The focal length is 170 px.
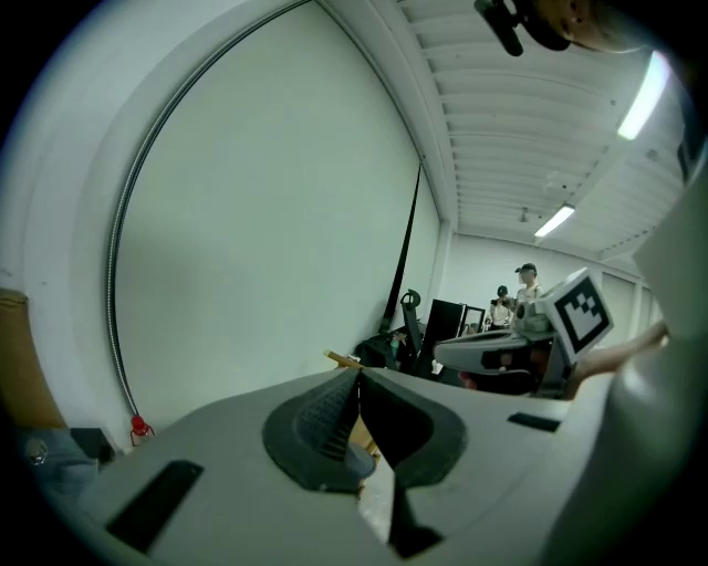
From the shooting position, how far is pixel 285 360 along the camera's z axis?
64.9 cm

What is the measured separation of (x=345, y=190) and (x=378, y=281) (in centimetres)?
75.6

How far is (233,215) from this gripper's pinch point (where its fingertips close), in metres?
0.517

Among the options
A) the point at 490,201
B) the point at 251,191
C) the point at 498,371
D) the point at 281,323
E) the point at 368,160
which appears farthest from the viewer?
the point at 490,201

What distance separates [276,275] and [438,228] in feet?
10.637

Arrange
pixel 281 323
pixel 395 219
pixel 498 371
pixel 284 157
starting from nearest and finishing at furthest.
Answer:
pixel 498 371 → pixel 284 157 → pixel 281 323 → pixel 395 219

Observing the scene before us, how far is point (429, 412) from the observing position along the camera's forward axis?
51 millimetres

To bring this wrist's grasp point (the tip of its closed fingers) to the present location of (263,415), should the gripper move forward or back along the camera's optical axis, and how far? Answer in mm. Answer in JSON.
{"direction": "back", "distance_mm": 59}

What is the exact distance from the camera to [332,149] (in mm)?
628

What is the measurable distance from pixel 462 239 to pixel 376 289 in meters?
3.451

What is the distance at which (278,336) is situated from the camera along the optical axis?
60.4cm

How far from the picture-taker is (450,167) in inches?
70.70

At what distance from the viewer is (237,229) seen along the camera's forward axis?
0.411m

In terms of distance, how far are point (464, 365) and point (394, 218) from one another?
1.367 metres

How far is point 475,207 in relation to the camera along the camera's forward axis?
8.601 ft

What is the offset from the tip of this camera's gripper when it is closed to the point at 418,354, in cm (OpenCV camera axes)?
(51.6, 52.3, 115.1)

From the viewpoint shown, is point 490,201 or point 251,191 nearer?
point 251,191

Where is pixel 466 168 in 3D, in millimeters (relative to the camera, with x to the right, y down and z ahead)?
(1556, -1625, 1791)

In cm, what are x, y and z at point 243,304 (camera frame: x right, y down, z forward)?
(-35.2, 6.4, 47.1)

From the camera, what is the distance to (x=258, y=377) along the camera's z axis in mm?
536

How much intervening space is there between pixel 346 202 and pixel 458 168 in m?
2.227

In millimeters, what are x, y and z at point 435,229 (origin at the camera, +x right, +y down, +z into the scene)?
(1418, -974, 2693)

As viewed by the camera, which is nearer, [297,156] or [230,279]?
[230,279]

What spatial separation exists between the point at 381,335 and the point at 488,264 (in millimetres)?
3479

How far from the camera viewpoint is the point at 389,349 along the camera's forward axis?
1182 millimetres

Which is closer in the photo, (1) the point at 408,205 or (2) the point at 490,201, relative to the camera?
(1) the point at 408,205

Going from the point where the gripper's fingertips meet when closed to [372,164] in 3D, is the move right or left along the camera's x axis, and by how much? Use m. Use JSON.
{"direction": "right", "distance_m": 0.101}
